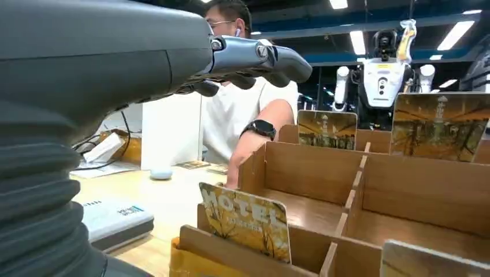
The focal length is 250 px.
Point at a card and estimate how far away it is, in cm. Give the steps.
Pixel: (327, 128)
Opposite edges: (298, 127), (356, 131)
Size in the image = √((356 - 298)² + (131 - 127)²) = 58 px
Actual size ≈ 5.1 cm
Depth = focal length × actual size / size in the image = 250 × 5.1 / 58 = 22.0 cm
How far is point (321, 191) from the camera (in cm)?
23.3
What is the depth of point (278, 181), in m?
0.255
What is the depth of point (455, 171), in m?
0.182
